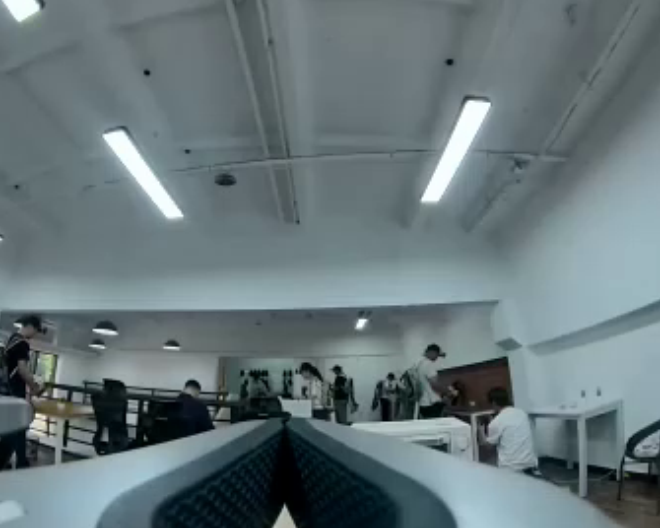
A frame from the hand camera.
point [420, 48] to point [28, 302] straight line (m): 6.29
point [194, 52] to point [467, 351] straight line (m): 5.75
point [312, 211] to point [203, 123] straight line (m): 1.85
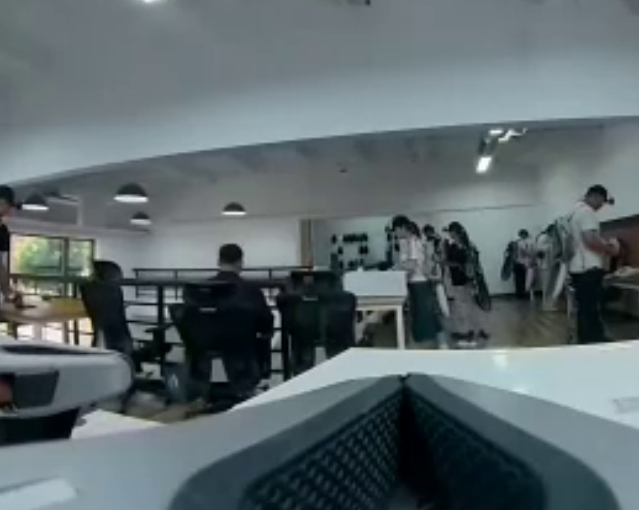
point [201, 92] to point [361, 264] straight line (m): 2.93
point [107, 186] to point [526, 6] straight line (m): 6.20
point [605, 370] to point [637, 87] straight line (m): 3.20
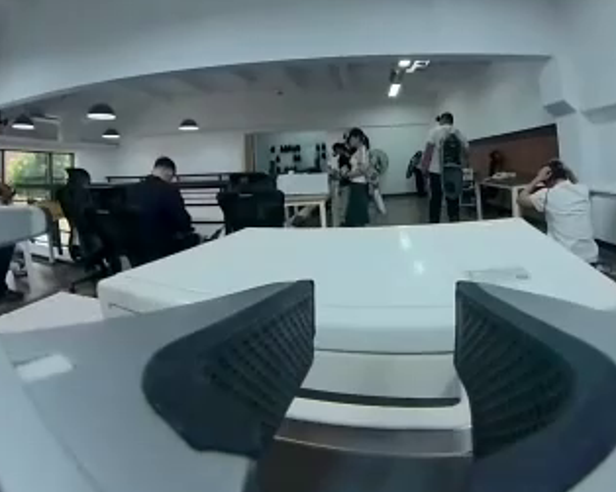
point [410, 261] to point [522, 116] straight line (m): 4.35
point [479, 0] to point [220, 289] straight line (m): 3.36
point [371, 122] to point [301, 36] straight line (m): 2.26
